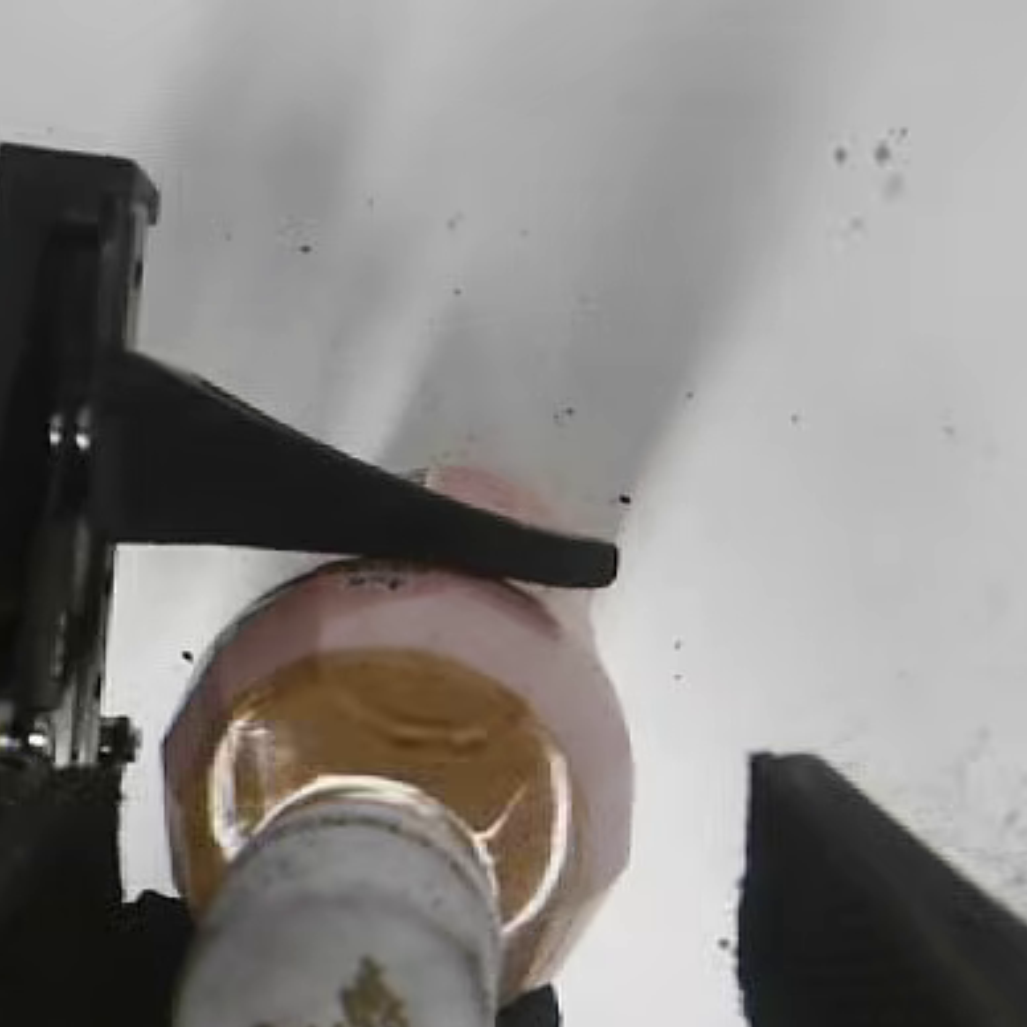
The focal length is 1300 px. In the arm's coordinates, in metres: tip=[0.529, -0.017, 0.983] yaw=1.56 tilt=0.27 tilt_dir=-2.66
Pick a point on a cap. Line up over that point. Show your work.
Cap: at (342, 991)
Where the gripper would land: (444, 837)
Gap right in the image ~ -0.008 m
Gap up in the image ~ -0.011 m
Image right, in the arm's axes = (cos(yaw), sin(yaw)) = (cos(1.56), sin(1.56)) = (0.011, 1.000)
Image up, in the arm's axes = (-sin(yaw), cos(yaw)) = (-1.000, 0.011)
Move = gap right * image right + gap up * image up = -0.008 * (0.011, 1.000) + (-0.011) * (-1.000, 0.011) = (0.011, -0.008) m
New position = tip + move = (0.529, -0.017) + (0.011, -0.008) = (0.540, -0.025) m
Distance to move = sqrt(0.011**2 + (-0.008)**2) = 0.014 m
Lined up already (within 0.02 m)? 0.014 < 0.02, so yes
